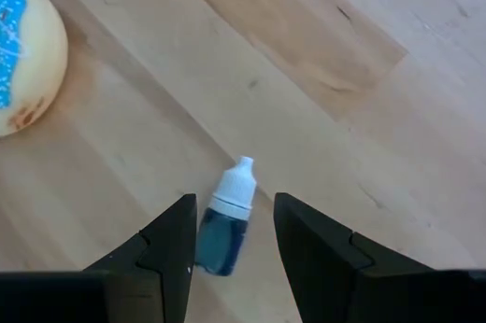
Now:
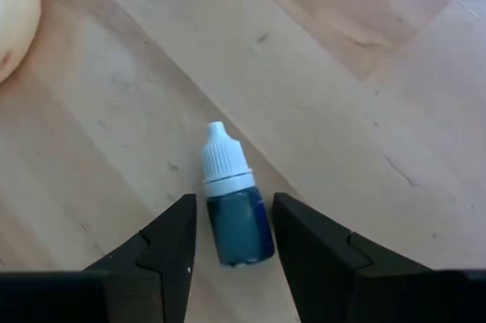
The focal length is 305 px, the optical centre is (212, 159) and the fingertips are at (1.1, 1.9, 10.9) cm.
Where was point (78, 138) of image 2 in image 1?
[99, 168]
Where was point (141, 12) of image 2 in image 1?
[153, 63]
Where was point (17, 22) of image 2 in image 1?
[49, 74]
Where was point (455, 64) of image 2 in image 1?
[412, 107]
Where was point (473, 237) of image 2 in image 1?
[430, 251]
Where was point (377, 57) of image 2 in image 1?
[349, 101]
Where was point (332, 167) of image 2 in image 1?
[313, 192]
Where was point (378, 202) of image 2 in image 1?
[352, 221]
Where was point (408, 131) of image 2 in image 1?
[376, 163]
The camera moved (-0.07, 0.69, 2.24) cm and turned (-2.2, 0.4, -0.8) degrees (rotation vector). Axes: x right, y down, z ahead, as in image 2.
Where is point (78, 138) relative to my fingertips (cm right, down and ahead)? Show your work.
Same point in image 1: (99, 168)
Lens distortion: small
Without the rotation = (99, 168) rotated by (2.2, -0.4, 0.8) degrees = (97, 155)
Parallax in x = 97 - 78 = 19 px
Pixels from centre = 97 - 212 = -115 px
Depth = (focal length * move right - pixels from centre * move ahead) / parallax = (305 * (-0.07) - (-115) * 2.24) / 19 = (-21.35 - (-257.6)) / 19 = 236.25 / 19 = 12.4 cm
Right of the camera = (x - centre x) * depth / focal length = (78 - 212) * 12.4 / 305 = -5.4 cm
Down from the camera = (y - centre y) * depth / focal length = (138 - 159) * 12.4 / 305 = -0.9 cm
Offset = (right, down, depth) - fingertips = (-5.4, -0.9, 12.4) - (1.1, 1.9, 10.9) = (-6.5, -2.8, 1.5) cm
Between the fingers? no
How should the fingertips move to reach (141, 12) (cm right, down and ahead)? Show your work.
Same point in image 1: (153, 63)
Lens distortion: small
Without the rotation = (153, 63) rotated by (2.2, -0.4, 0.8) degrees = (151, 49)
Parallax in y = 49 - 12 = 37 px
Pixels from centre = 49 - 159 = -110 px
Depth = (focal length * move down - pixels from centre * move ahead) / parallax = (305 * 0.69 - (-110) * 2.24) / 37 = (210.45 - (-246.4)) / 37 = 456.85 / 37 = 12.3 cm
Right of the camera = (x - centre x) * depth / focal length = (141 - 212) * 12.3 / 305 = -2.9 cm
Down from the camera = (y - centre y) * depth / focal length = (12 - 159) * 12.3 / 305 = -5.9 cm
Offset = (right, down, depth) - fingertips = (-2.9, -5.9, 12.3) - (1.1, 1.9, 10.9) = (-4.0, -7.8, 1.4) cm
Between the fingers? no
